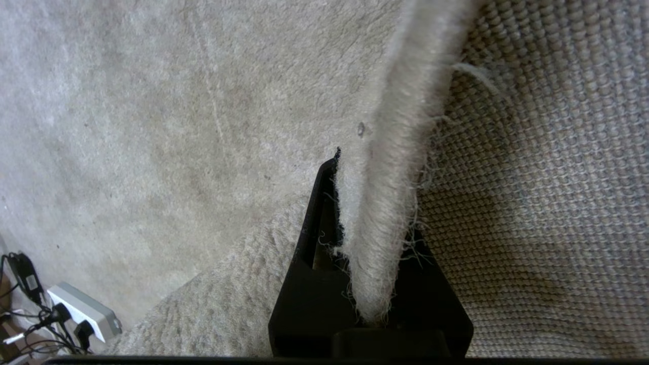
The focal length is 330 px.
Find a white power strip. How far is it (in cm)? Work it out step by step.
Pixel: (86, 309)
Endpoints: (76, 322), (93, 298)
Size in pixels = √((93 − 76)² + (322 − 298)²) = 29 px
Physical size ≈ 6.0 cm
Depth = focal length × physical size / size in pixels = 330 × 6.0 / 29 = 68.3 cm
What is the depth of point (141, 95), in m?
0.34
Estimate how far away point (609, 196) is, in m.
0.14
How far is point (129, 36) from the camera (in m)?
0.32
